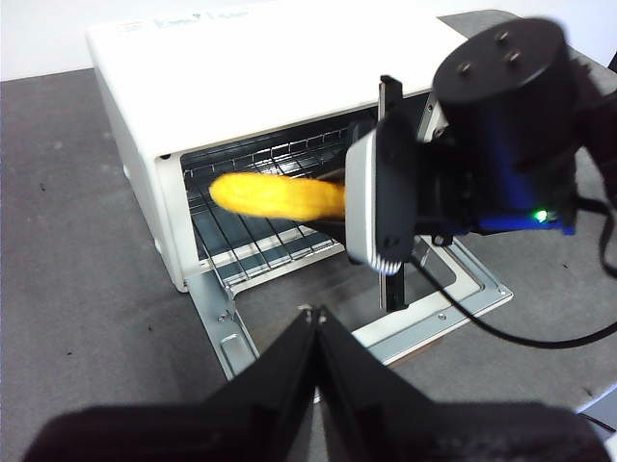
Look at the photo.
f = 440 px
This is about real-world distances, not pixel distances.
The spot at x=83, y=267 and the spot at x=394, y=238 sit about 0.388 m from each other.
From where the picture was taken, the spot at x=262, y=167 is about 0.557 m away.
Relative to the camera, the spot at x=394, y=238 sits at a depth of 0.223 m.
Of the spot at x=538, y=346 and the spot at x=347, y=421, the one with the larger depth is the spot at x=538, y=346.
